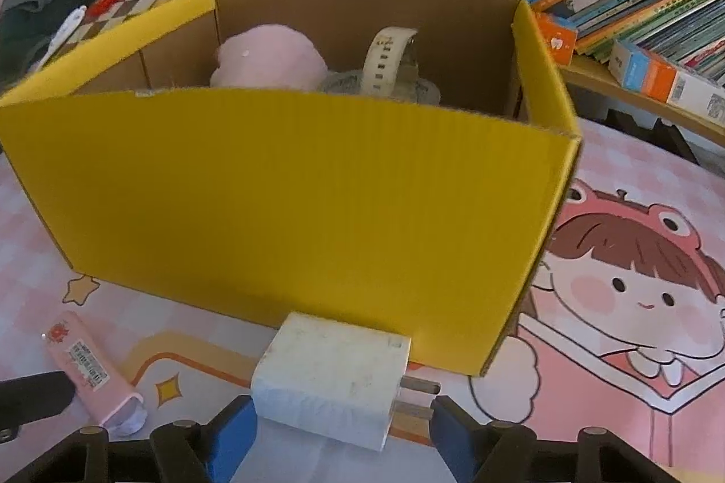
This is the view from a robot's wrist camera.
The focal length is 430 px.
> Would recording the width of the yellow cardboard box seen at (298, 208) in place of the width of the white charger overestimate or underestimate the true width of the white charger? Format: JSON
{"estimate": "overestimate"}
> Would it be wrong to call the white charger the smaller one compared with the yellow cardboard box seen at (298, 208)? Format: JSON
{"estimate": "no"}
